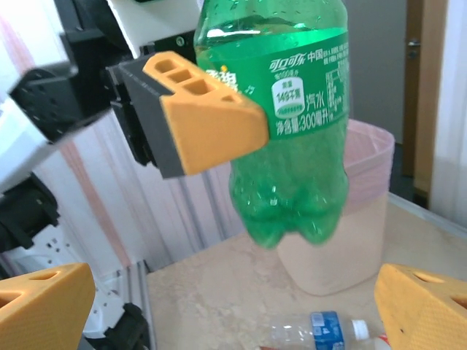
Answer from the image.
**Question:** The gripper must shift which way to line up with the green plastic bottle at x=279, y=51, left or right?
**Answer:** right

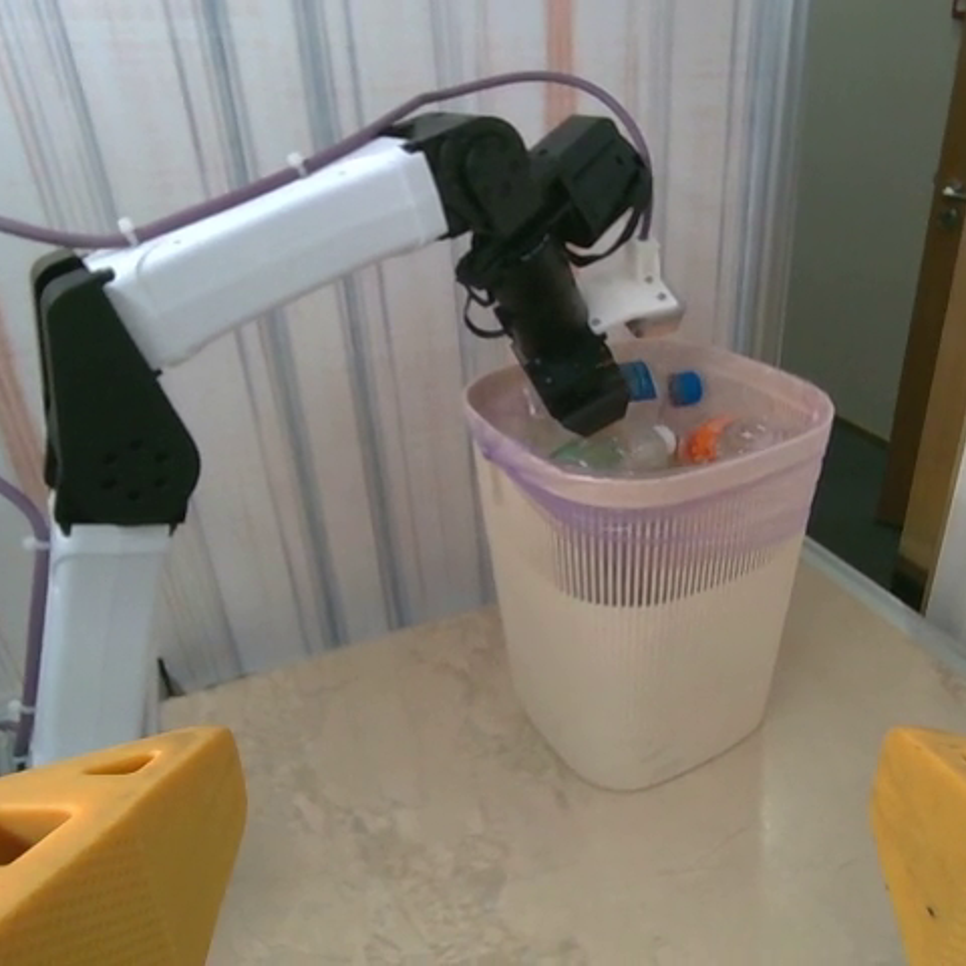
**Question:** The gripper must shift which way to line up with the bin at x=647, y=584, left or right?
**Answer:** right

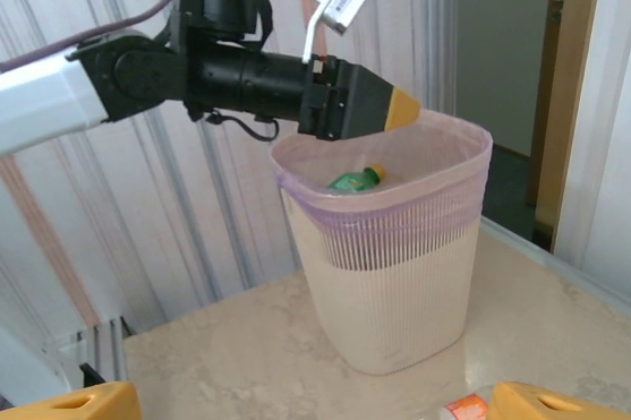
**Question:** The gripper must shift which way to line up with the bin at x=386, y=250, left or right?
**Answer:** right

